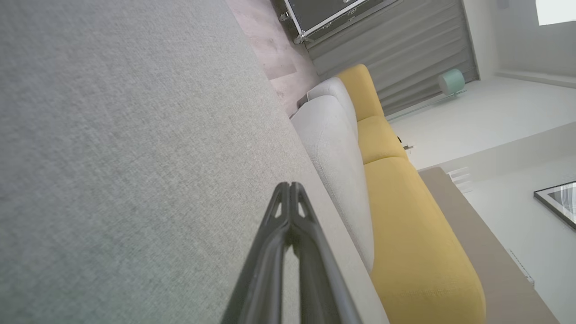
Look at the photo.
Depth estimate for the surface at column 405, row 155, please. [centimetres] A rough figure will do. about 169 centimetres
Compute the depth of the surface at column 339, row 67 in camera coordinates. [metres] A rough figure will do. about 3.29 metres
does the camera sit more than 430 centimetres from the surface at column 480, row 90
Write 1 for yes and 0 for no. 0
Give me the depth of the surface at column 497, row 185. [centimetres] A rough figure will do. about 163 centimetres
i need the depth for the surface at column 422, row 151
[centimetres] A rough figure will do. about 206 centimetres
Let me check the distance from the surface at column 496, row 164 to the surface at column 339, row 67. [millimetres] about 2385 millimetres
